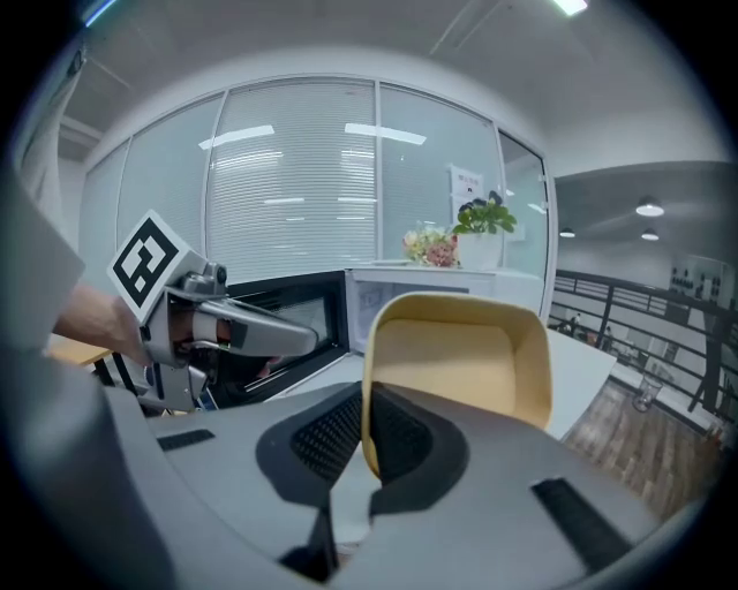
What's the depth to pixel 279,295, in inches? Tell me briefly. The camera sees pixel 279,295 at a depth of 12.3 in.
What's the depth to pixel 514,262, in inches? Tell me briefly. The camera sees pixel 514,262 at a depth of 55.5 in.
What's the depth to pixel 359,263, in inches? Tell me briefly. The camera sees pixel 359,263 at a depth of 40.9 in.
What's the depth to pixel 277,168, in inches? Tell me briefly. The camera sees pixel 277,168 at a depth of 32.5 in.
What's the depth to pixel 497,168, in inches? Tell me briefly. The camera sees pixel 497,168 at a depth of 44.0 in.
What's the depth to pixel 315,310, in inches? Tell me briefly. The camera sees pixel 315,310 at a depth of 15.8 in.
